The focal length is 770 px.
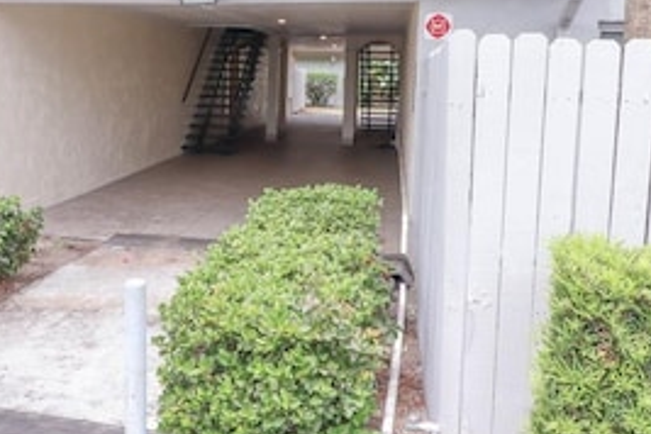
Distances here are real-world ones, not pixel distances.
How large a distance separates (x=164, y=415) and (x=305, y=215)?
2.09 m

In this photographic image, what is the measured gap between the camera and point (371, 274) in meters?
4.05

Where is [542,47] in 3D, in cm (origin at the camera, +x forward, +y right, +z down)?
(283, 76, -61)

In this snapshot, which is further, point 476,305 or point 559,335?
point 476,305

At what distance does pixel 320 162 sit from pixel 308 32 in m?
3.92

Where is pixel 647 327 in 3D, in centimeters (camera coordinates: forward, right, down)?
(244, 93, 32)

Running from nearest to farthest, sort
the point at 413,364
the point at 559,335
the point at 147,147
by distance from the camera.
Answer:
the point at 559,335 → the point at 413,364 → the point at 147,147

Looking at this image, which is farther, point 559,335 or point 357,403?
point 357,403

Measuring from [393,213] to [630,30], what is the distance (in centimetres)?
534

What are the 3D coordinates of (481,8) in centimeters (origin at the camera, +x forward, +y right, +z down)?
(692, 135, -185)

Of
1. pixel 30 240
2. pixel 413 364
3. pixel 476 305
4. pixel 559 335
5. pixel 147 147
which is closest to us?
pixel 559 335

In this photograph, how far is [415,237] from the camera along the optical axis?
5.67 metres

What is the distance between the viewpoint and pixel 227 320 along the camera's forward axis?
3.07 metres

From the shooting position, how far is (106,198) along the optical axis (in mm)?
10106

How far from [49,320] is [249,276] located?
252cm

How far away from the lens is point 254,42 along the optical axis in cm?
1797

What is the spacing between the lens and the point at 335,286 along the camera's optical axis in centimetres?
341

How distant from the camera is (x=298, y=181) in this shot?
1214 centimetres

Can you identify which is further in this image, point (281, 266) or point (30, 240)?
point (30, 240)

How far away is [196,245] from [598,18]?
14.2 ft

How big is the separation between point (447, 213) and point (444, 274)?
0.24 m

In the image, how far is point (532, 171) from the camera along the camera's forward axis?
2908mm

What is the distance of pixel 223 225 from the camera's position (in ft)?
29.1
